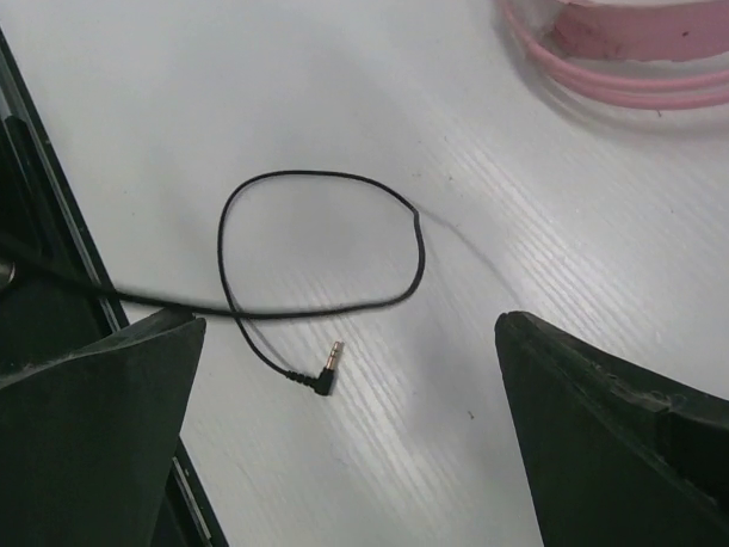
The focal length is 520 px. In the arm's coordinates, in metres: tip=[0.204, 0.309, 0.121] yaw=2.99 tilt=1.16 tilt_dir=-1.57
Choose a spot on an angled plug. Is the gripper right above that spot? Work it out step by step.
Angled plug: at (328, 369)
Spot straight below the gripper: (426, 352)
Gap right in the image ≈ -0.051 m
Gap up in the image ≈ -0.008 m
Image right, in the arm's axes = (cos(yaw), sin(yaw)) = (cos(2.99), sin(2.99)) = (-0.989, 0.151)
Image up, in the arm's axes = (-sin(yaw), cos(yaw)) = (-0.151, -0.989)
Move = gap right · image right + gap up · image up = -0.051 · (-0.989, 0.151) + (-0.008) · (-0.151, -0.989) = (0.052, 0.000) m
Target = tip + move = (0.204, 0.309) + (0.052, 0.000) = (0.256, 0.309) m
Length of the move = √(0.052² + 0.000²) = 0.052 m
Lined up (within 0.02 m)? 0.052 ≥ 0.02, so no
